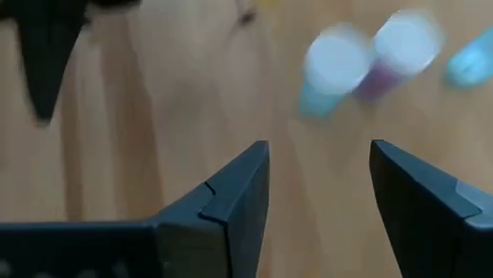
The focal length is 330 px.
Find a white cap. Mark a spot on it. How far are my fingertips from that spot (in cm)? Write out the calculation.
Where the fingertips would meet: pixel (325, 153), depth ≈ 10.9 cm
White cap: pixel (409, 39), depth ≈ 14.2 cm
Ahead = object depth - fingertip depth = 14.2 - 10.9 = 3.3 cm
Right of the fingertips ≈ 4.0 cm
Down from the fingertips ≈ -4.4 cm
Distance = √(ahead² + right² + down²) = √(3.3² + 4.0² + (-4.4)²) = 6.8 cm
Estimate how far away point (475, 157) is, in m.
0.190
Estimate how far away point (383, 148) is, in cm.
9.7
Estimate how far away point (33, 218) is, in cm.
29.2
